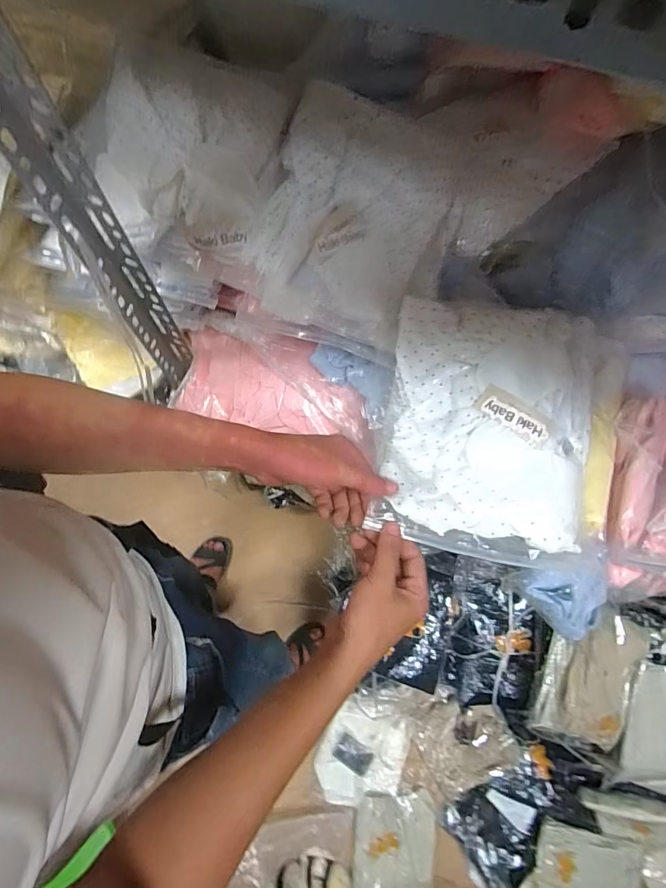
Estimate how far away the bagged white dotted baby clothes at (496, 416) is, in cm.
51.7
